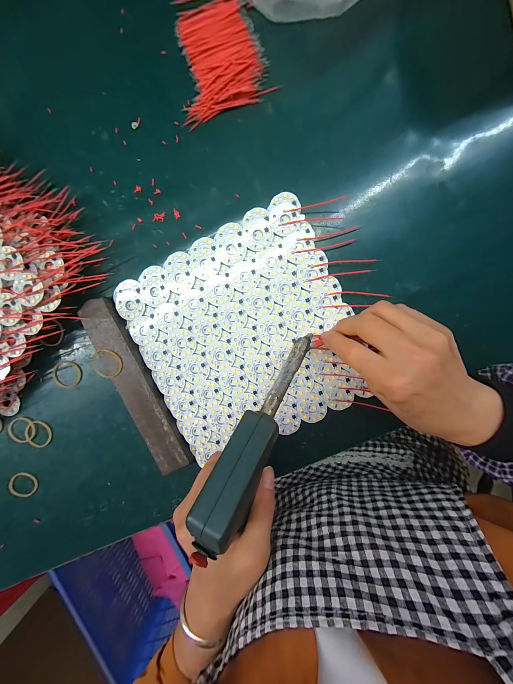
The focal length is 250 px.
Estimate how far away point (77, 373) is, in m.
0.287
